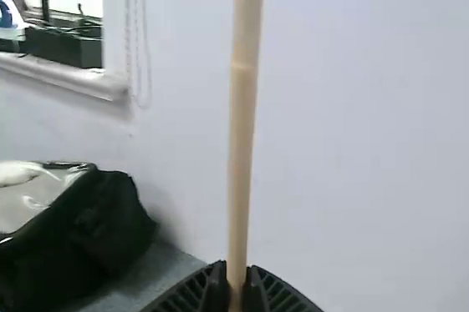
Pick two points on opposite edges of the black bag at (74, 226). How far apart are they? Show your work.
Actual size ≈ 21.0 cm
Edges: (74, 163), (74, 298)
Size in pixels = 298 - 163 = 135 px
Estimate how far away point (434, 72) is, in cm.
42.5
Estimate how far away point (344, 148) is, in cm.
50.3
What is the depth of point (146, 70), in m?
0.633
